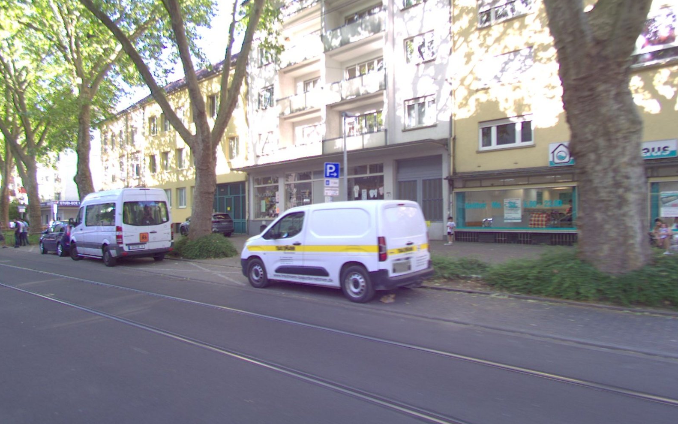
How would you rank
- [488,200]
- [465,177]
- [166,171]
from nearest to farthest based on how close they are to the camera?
[465,177] < [488,200] < [166,171]

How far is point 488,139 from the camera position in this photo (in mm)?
23796

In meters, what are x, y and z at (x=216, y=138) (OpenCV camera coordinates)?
(-4.73, -2.76, 16.30)

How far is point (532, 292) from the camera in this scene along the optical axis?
762 centimetres

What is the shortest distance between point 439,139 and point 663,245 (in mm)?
14327

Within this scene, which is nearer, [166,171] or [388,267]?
[388,267]

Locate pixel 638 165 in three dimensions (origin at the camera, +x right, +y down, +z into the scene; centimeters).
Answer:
(468, -71, 690)

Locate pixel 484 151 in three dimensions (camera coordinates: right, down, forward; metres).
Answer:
(6.50, -2.64, 19.51)

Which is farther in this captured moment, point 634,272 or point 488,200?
point 488,200

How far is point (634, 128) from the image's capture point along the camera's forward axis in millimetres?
6834

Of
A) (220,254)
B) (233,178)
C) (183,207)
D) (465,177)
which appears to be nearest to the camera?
(220,254)

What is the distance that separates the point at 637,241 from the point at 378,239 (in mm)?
3946

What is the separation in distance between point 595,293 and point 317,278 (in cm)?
461

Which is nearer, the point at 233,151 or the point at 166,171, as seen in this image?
the point at 233,151

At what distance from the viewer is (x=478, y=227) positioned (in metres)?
22.4

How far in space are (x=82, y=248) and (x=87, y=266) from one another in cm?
130

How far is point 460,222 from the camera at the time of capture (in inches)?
799

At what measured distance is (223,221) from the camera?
1150 inches

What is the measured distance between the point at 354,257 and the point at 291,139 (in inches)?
882

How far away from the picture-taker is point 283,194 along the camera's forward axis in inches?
1108

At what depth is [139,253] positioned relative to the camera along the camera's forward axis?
13932 mm

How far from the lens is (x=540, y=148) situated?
18.1 meters

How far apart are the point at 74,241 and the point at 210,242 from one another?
5879 millimetres
